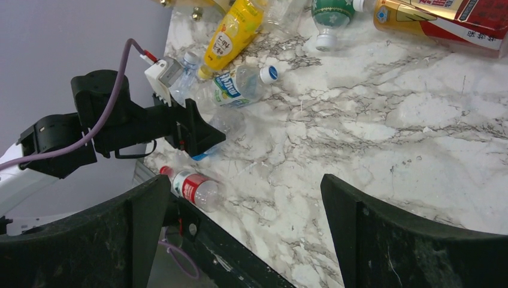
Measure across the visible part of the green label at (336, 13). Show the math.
Actual size ≈ 5.8 cm
Opposite edges: (312, 13), (353, 13)
Size in the image = 353 - 312 = 41 px
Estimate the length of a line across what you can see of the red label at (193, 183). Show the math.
Actual size ≈ 5.9 cm
Opposite edges: (185, 198), (200, 174)
Size in the image = √((200 - 185)² + (198 - 174)²) = 28 px
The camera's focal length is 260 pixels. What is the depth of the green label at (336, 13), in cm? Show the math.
Distance from the camera = focal length · actual size / size in the image = 260 · 5.8 / 41 = 36.8 cm
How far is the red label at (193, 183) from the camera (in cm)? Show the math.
Distance from the camera = focal length · actual size / size in the image = 260 · 5.9 / 28 = 54.8 cm
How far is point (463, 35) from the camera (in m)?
0.261
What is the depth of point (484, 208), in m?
0.289
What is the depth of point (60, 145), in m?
0.349
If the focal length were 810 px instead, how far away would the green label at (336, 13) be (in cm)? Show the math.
Distance from the camera = focal length · actual size / size in the image = 810 · 5.8 / 41 = 114.6 cm
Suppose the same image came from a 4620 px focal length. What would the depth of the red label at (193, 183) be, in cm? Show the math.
Distance from the camera = focal length · actual size / size in the image = 4620 · 5.9 / 28 = 973.5 cm
